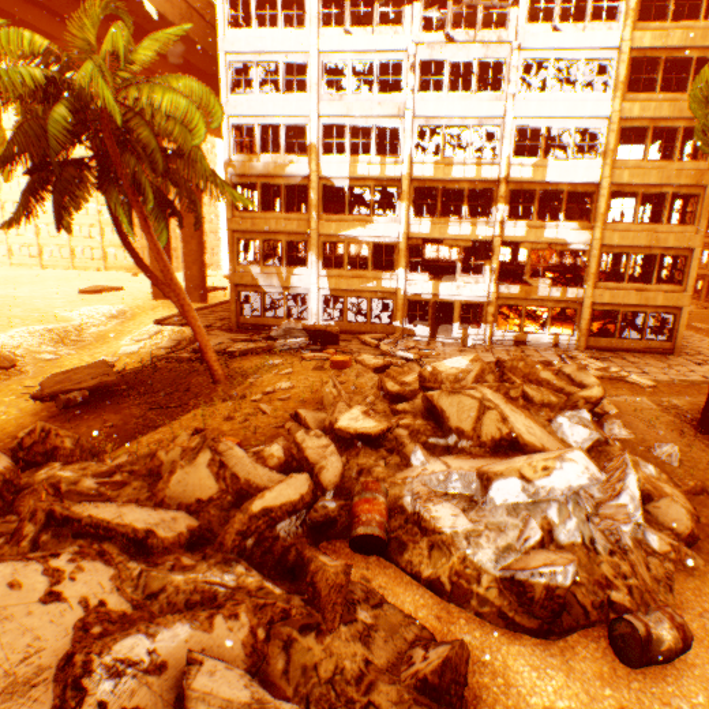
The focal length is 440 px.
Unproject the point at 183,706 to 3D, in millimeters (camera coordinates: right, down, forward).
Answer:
(-1298, 2708, 3501)

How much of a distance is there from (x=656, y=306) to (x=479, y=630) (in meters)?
22.9

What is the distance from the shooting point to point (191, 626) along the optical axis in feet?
14.3

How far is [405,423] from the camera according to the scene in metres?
9.39

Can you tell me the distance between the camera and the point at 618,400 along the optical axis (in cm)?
1482

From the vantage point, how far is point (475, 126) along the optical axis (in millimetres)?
21681

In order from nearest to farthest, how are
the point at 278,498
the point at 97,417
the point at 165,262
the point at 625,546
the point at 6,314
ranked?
the point at 278,498 < the point at 625,546 < the point at 165,262 < the point at 97,417 < the point at 6,314

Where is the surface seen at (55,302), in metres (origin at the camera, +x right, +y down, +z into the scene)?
(-22.70, -4.06, 34.98)

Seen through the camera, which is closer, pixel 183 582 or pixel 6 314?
pixel 183 582

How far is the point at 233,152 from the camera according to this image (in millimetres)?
24429

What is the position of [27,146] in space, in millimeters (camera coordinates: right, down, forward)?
(-8993, -5785, 12673)

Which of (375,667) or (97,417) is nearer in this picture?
(375,667)

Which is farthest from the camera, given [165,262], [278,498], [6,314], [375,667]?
[6,314]

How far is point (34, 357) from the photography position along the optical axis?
74.4ft

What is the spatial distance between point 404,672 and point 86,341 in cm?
2800

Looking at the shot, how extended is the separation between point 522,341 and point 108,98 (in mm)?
20825

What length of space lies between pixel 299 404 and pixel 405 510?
5.44 m

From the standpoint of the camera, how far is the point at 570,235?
71.8 feet

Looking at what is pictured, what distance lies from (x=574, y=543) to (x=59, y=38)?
36275 millimetres

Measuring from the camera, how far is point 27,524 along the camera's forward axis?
4.95m

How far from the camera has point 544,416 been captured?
10.4m

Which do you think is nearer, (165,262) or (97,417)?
(165,262)

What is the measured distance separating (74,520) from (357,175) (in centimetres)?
2180
